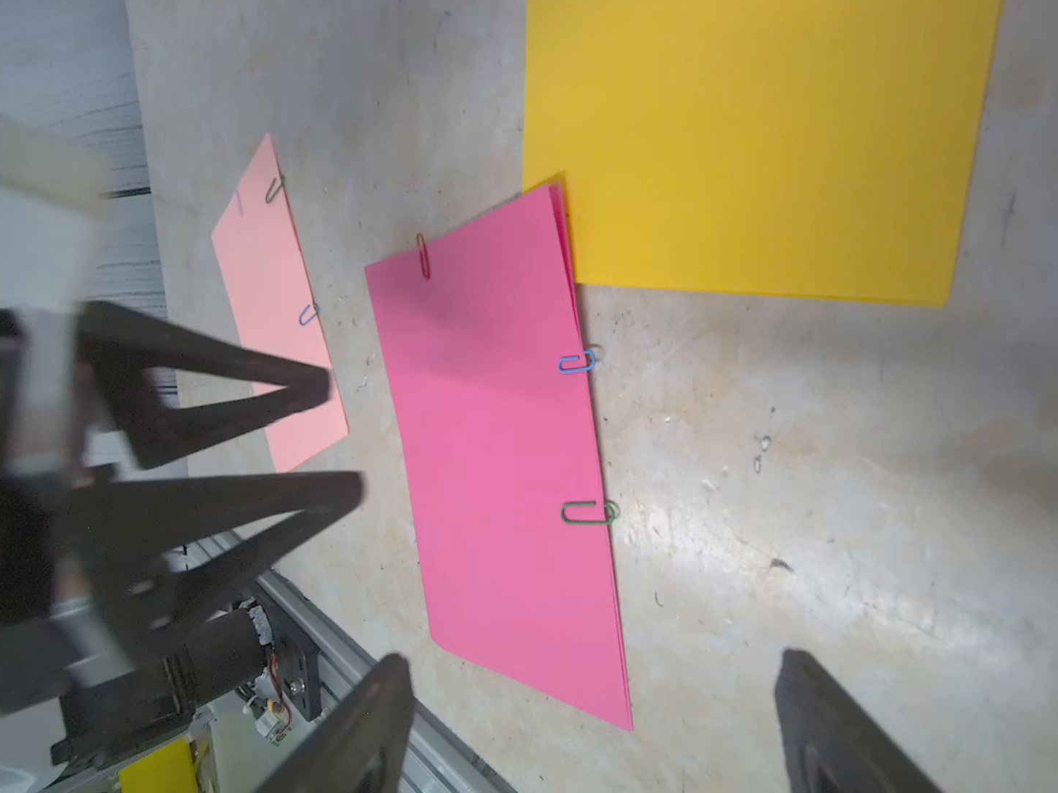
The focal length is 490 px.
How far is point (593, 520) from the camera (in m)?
0.197
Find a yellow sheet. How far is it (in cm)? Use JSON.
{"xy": [758, 69], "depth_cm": 13.7}
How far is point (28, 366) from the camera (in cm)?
13.4
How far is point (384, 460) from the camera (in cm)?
29.4
